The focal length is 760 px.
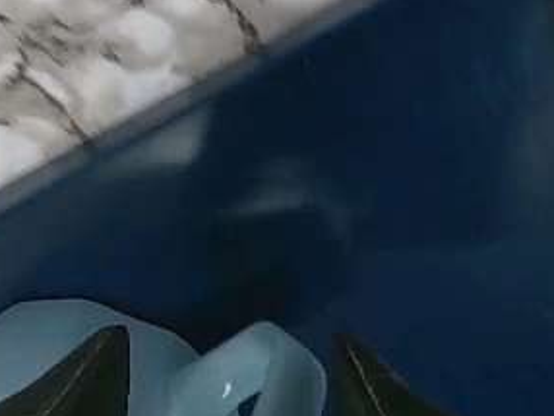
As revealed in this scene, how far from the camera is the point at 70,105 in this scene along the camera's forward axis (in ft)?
0.537

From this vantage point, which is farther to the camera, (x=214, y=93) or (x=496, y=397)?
(x=496, y=397)

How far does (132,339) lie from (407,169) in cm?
7.5

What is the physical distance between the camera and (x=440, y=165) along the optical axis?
15.9 centimetres

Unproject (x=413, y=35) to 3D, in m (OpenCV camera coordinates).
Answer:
(0.026, -0.033, 0.147)

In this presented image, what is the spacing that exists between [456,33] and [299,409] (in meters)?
0.078

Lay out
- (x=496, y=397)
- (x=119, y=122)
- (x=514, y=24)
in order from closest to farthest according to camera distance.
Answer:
(x=514, y=24) < (x=119, y=122) < (x=496, y=397)

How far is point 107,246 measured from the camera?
0.181 meters

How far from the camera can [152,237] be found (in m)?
0.177

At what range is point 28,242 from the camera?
0.184 meters

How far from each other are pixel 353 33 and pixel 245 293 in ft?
0.220

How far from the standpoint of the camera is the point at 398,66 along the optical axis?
15.0cm

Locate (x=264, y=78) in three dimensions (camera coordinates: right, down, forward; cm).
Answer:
(-0.3, -2.6, 15.5)

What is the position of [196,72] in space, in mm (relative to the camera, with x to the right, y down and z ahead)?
(-16, -28, 156)

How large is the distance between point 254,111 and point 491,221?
5.5 cm

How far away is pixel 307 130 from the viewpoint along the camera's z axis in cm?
15.9

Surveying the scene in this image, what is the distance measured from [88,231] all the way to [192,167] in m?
0.033

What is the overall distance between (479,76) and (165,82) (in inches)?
2.47

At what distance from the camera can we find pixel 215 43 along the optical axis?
15.3 centimetres

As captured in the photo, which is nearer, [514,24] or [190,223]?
[514,24]

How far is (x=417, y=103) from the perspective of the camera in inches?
6.02

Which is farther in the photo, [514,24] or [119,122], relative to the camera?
[119,122]

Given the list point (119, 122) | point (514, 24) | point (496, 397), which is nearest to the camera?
point (514, 24)
